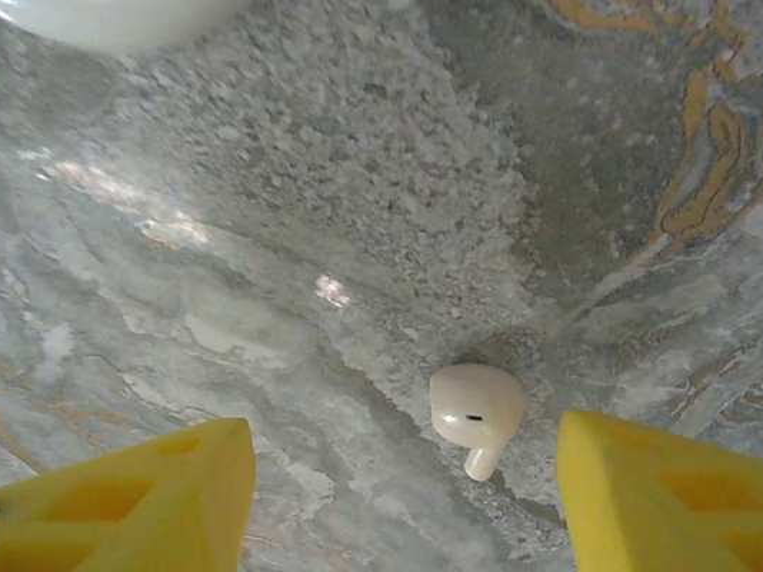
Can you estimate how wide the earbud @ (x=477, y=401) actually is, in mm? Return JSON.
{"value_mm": 17}
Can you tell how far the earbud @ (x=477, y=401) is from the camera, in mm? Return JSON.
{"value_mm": 104}
